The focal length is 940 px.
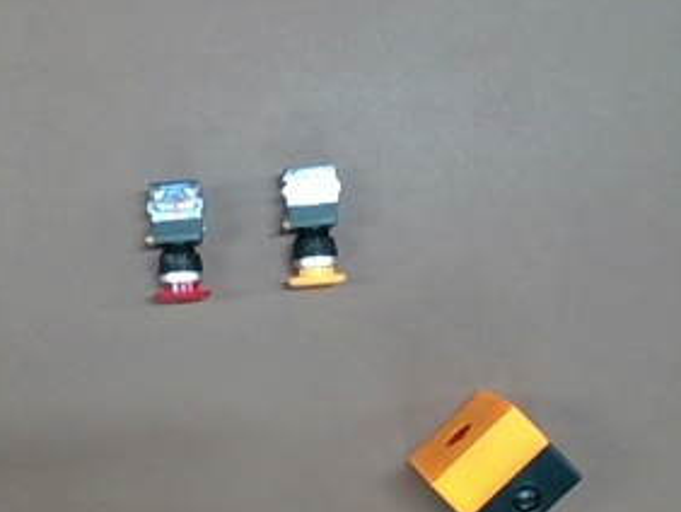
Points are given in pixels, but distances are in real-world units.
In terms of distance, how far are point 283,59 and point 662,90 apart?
25.5 cm

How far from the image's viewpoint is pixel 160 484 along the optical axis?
0.637 meters

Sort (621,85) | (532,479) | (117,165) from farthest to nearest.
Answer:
(621,85) → (117,165) → (532,479)

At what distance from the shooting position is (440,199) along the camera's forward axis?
0.659 m

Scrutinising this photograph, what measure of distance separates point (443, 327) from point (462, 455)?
10.3 centimetres

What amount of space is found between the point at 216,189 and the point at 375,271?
123 millimetres

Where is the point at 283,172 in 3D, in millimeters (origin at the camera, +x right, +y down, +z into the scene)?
(-40, -56, 646)

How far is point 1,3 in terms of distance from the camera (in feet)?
2.038

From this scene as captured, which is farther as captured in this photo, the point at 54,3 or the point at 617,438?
the point at 617,438

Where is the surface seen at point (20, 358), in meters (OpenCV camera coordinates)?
(-0.222, 0.070, 0.624)

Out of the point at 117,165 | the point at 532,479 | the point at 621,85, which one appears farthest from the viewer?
the point at 621,85

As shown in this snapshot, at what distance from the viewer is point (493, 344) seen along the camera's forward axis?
26.19 inches

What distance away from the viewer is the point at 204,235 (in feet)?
2.098

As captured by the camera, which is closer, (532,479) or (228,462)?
(532,479)

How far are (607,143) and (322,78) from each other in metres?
0.198

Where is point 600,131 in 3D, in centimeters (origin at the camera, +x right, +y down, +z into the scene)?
(17.2, -8.1, 67.2)

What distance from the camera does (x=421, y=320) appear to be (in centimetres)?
65.9

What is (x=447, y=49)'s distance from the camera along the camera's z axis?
65.9cm

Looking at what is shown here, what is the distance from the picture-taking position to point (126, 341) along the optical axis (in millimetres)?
634

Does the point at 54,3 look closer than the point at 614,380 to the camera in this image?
Yes

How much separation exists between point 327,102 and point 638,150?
8.40 inches

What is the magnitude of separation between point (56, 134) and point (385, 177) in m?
0.224

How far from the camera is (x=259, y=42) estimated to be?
0.643m
